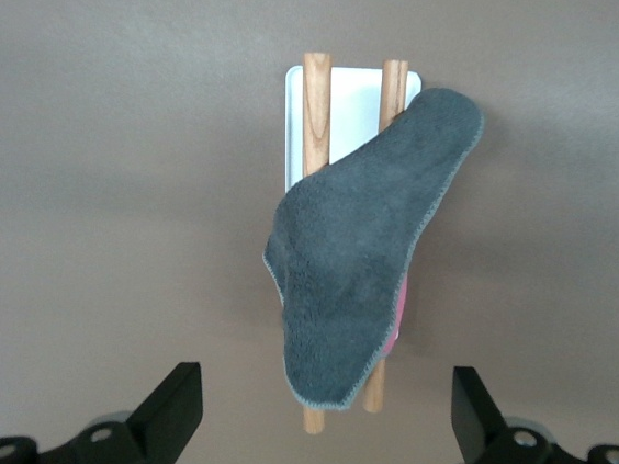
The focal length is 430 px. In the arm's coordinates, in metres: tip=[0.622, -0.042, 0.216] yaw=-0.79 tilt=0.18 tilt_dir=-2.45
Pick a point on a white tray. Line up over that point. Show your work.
White tray: pixel (355, 85)
Going straight down, the gripper lands at: (339, 293)
Error right in the image ≈ 0.011 m
Error up in the image ≈ 0.123 m
Image right, in the arm's axes = (cos(yaw), sin(yaw)) = (cos(-0.79), sin(-0.79)) = (0.704, -0.710)
Image up, in the arm's axes = (-sin(yaw), cos(yaw)) = (0.710, 0.704)
Move = error right × image right + error up × image up = 0.011 × (0.704, -0.710) + 0.123 × (0.710, 0.704) = (0.095, 0.079) m
Goal = tip + move = (0.622, -0.042) + (0.095, 0.079) = (0.717, 0.037) m
Distance to move = √(0.095² + 0.079²) = 0.124 m
Lined up before the move (within 0.02 m)? 0.124 ≥ 0.02, so no
